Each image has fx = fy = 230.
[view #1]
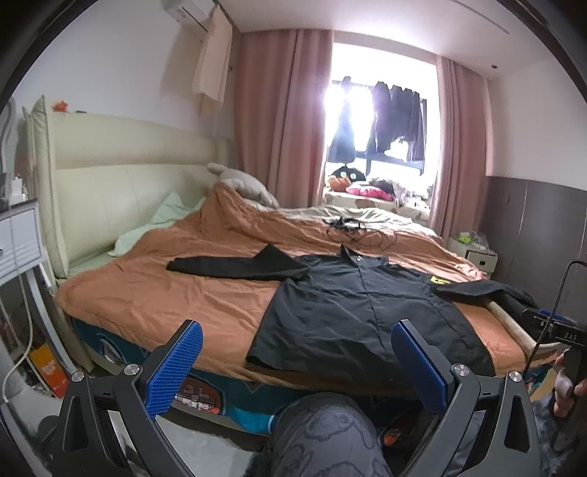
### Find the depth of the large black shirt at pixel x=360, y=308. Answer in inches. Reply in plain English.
22.6 inches from the camera.

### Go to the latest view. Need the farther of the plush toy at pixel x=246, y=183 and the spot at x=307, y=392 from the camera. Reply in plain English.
Probably the plush toy at pixel x=246, y=183.

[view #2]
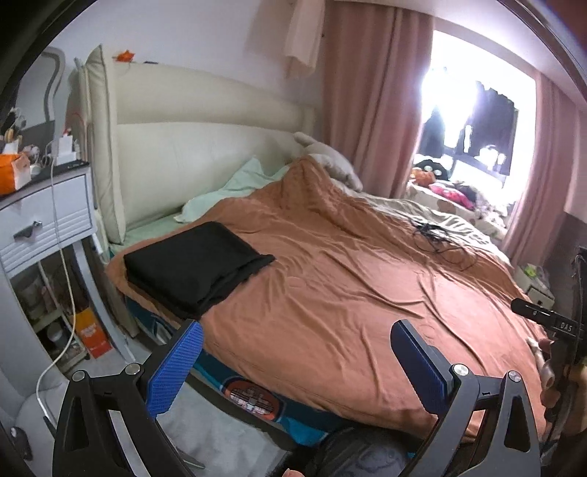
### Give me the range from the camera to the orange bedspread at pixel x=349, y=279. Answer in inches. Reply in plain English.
Roughly 27.3 inches from the viewpoint.

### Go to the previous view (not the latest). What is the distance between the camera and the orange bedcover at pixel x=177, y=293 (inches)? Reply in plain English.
The orange bedcover at pixel x=177, y=293 sits about 22.0 inches away.

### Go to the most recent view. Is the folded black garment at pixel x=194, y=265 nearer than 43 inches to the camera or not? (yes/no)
Yes.

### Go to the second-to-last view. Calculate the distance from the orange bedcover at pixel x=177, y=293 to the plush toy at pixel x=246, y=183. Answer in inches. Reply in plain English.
Roughly 39.1 inches.

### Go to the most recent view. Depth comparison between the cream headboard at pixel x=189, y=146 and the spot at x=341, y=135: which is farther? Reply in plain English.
The spot at x=341, y=135 is the farther one.

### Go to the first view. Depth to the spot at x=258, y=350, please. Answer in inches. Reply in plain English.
The spot at x=258, y=350 sits about 15.0 inches away.

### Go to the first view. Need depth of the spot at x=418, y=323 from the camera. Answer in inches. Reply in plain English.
The spot at x=418, y=323 sits about 20.0 inches away.

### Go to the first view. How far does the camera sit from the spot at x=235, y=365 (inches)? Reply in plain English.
Depth: 14.9 inches.

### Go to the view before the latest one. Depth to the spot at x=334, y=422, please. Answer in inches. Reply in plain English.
That's 10.6 inches.

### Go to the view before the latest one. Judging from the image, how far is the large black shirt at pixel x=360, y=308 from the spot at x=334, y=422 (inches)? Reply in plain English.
Roughly 13.5 inches.

